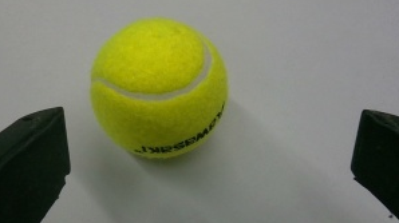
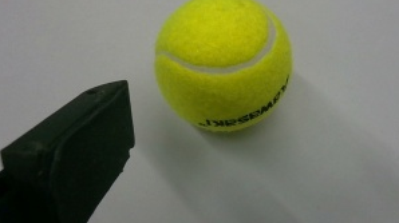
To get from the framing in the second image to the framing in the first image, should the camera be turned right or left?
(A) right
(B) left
(A) right
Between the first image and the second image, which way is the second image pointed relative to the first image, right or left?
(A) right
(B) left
(B) left
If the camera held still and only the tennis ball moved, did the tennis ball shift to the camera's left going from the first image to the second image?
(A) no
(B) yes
(A) no
